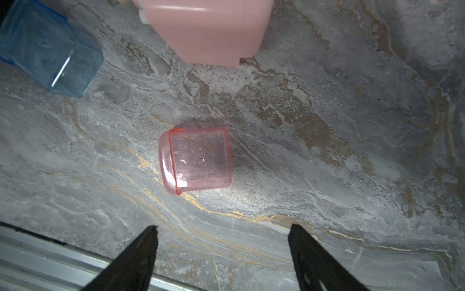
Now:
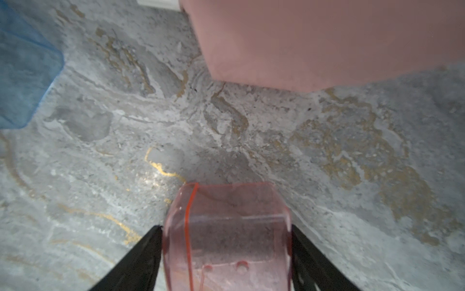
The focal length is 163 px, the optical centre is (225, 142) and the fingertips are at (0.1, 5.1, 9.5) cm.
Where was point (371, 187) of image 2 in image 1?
[290, 127]
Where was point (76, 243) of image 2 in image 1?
[111, 167]
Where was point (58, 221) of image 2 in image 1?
[100, 153]
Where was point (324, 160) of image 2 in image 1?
[257, 110]
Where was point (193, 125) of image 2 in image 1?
[176, 91]
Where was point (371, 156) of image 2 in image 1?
[288, 106]
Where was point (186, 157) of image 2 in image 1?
[174, 111]
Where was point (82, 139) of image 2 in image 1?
[113, 102]
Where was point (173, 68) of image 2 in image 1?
[164, 58]
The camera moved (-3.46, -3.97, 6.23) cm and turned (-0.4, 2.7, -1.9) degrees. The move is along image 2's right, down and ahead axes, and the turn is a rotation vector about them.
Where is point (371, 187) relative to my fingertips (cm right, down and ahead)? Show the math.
Match in image 1: (290, 127)
Lens distortion: small
Without the rotation = (290, 127) rotated by (0.4, -2.7, 1.9) degrees = (282, 128)
Disparity in x = 282 - 371 = -89 px
Pixels from centre = 282 - 225 = 57 px
Depth = (focal length × move right - pixels from centre × move ahead) / disparity = (163 × (-3.46) - 57 × 6.23) / (-89) = (-563.98 - 355.11) / (-89) = -919.09 / (-89) = 10.3 cm
Right of the camera ≈ 9.3 cm
Down from the camera ≈ 2.7 cm
Offset = (right, down, depth) - fingertips = (9.3, 2.7, 10.3) - (0.1, 5.1, 9.5) = (9.2, -2.4, 0.8) cm
Between the fingers? no
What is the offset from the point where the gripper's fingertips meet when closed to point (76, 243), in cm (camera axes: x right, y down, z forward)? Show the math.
Match in image 1: (111, 167)
Lens distortion: small
Without the rotation = (111, 167) rotated by (0.4, -2.7, 1.9) degrees = (98, 163)
Disparity in y = 163 - 243 = -80 px
Pixels from centre = 163 - 142 = 21 px
Depth = (focal length × move down - pixels from centre × move ahead) / disparity = (163 × (-3.97) - 21 × 6.23) / (-80) = (-647.11 - 130.83) / (-80) = -777.94 / (-80) = 9.7 cm
Right of the camera ≈ -8.9 cm
Down from the camera ≈ 5.6 cm
Offset = (right, down, depth) - fingertips = (-8.9, 5.6, 9.7) - (0.1, 5.1, 9.5) = (-9.0, 0.5, 0.2) cm
Between the fingers? no
